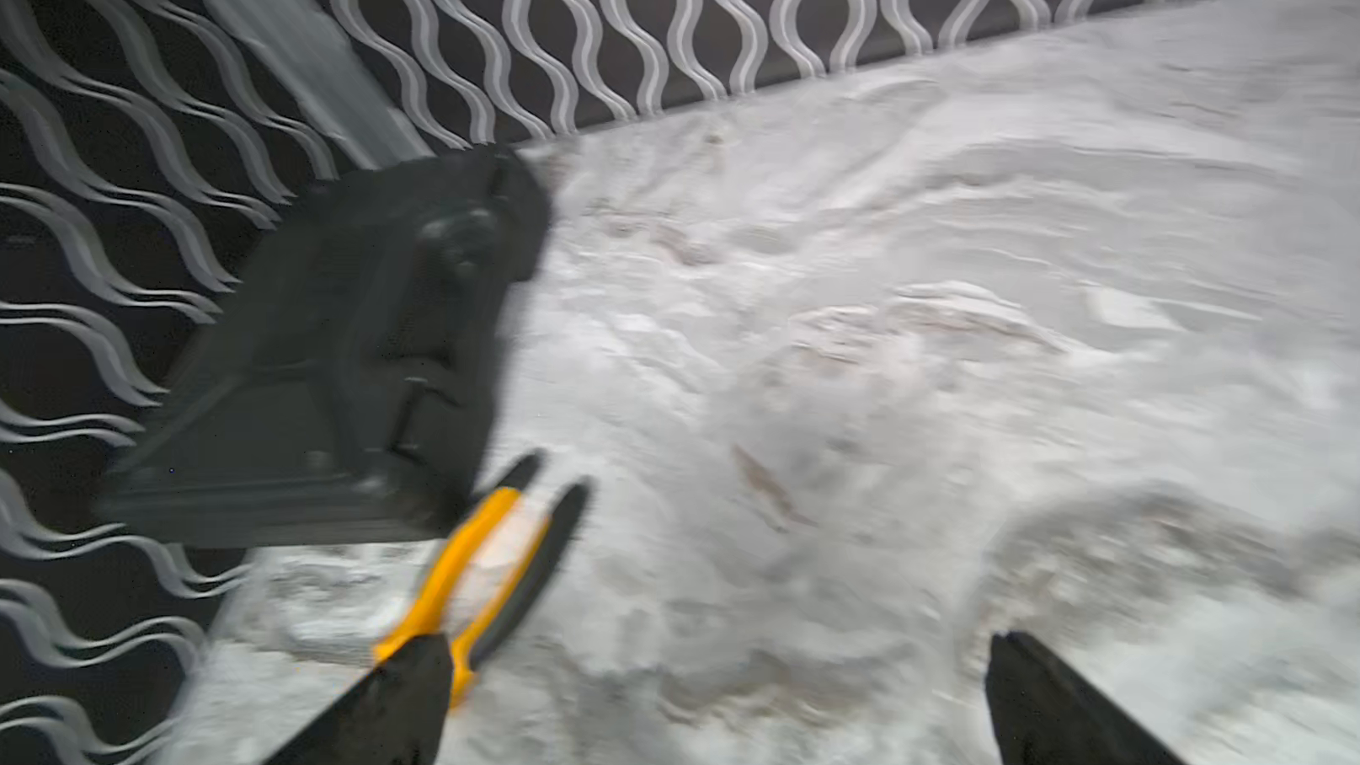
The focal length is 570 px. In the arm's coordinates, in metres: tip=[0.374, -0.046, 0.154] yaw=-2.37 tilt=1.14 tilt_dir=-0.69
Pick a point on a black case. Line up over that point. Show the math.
Black case: at (340, 365)
Spot straight below the gripper: (817, 751)
Gap right in the picture: about -0.217 m
Gap up in the picture: about 0.153 m
Picture right, in the arm's axes = (cos(yaw), sin(yaw)) = (cos(-2.37), sin(-2.37)) = (-0.717, -0.697)
Picture up, in the arm's axes = (-sin(yaw), cos(yaw)) = (0.697, -0.717)
Move = gap right * picture right + gap up * picture up = -0.217 * (-0.717, -0.697) + 0.153 * (0.697, -0.717) = (0.262, 0.042) m
New position = tip + move = (0.374, -0.046) + (0.262, 0.042) = (0.636, -0.004) m
Length of the move = sqrt(0.262^2 + 0.042^2) = 0.265 m
Lined up to begin with (within 0.02 m)? 0.265 >= 0.02, so no
